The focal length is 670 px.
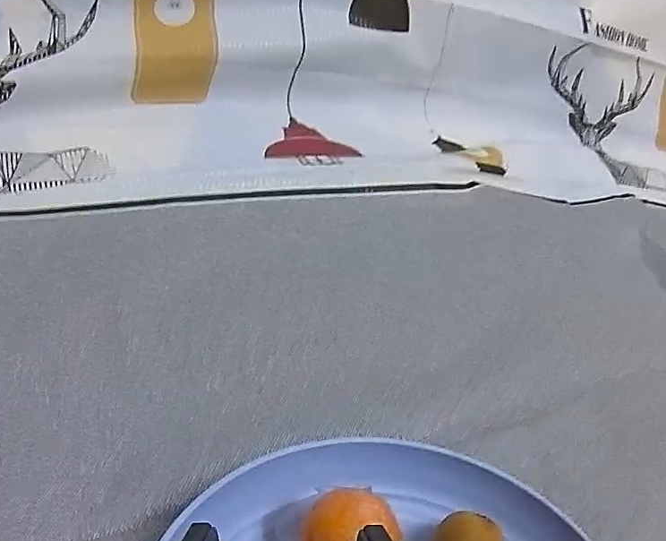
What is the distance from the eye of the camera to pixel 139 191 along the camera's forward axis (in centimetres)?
40.1

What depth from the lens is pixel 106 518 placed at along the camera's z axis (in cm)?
23.1

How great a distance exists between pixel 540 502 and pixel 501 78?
1.504 ft

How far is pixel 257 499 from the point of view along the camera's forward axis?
237mm

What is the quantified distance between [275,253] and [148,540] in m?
0.196

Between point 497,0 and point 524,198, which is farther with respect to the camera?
point 497,0

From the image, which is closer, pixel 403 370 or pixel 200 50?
pixel 403 370

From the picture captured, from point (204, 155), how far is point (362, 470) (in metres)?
0.273

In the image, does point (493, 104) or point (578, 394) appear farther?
point (493, 104)

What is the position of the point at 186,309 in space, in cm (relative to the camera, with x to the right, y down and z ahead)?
(-7.4, 1.9, 33.2)

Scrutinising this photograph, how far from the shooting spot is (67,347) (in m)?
0.290

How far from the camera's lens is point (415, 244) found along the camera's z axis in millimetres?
431

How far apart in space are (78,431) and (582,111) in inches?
24.38

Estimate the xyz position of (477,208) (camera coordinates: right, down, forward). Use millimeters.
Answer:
(107, -48, 488)

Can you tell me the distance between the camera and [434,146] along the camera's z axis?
56.3cm

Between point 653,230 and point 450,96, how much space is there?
0.713 ft

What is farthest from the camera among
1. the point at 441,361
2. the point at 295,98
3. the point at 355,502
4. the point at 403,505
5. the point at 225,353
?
the point at 295,98

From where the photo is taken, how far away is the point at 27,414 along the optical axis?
0.256 metres

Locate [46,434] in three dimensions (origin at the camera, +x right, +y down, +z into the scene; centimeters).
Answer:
(-11.9, 6.5, 25.1)

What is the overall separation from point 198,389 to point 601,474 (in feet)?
0.685

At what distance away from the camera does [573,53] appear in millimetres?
639

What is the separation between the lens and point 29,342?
11.29 inches

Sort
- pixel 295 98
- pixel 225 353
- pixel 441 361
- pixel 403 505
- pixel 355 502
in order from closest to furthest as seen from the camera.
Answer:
pixel 355 502
pixel 403 505
pixel 225 353
pixel 441 361
pixel 295 98
